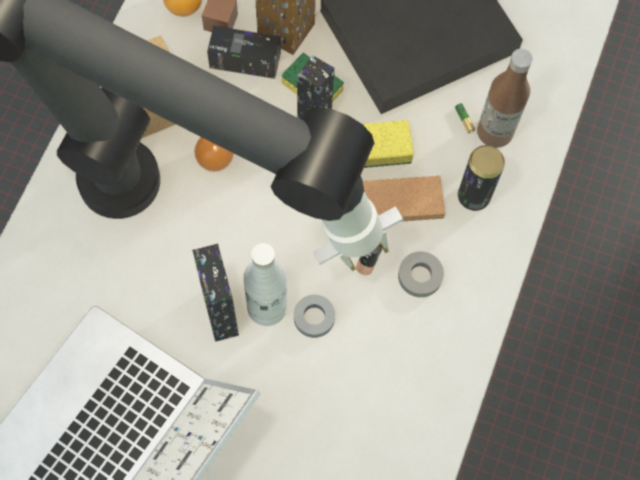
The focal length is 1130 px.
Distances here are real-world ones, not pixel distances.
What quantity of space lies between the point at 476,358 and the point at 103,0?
1.477 meters

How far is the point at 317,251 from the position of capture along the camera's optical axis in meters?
1.582

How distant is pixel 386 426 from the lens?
5.402 ft

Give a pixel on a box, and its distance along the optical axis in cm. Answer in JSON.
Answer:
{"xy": [408, 197], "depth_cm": 175.3}

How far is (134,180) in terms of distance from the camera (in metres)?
1.721

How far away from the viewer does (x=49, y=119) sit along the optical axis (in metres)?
2.597

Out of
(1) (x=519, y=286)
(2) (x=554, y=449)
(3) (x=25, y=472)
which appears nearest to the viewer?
(3) (x=25, y=472)

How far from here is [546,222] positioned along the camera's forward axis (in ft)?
8.302

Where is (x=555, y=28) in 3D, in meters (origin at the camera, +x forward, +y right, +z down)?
(1.892, 0.393, -0.353)

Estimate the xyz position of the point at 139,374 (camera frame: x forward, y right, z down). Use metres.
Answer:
(1.653, -0.263, 0.196)

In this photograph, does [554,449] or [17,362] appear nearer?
[17,362]

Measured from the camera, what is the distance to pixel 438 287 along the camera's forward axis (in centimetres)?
171.0

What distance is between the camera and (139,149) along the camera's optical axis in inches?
69.24

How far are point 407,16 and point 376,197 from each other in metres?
0.317

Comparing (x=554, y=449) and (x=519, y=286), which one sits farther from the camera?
(x=554, y=449)

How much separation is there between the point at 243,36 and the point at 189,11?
110 mm

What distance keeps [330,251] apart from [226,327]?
0.194 meters

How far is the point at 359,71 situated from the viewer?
183.3 centimetres
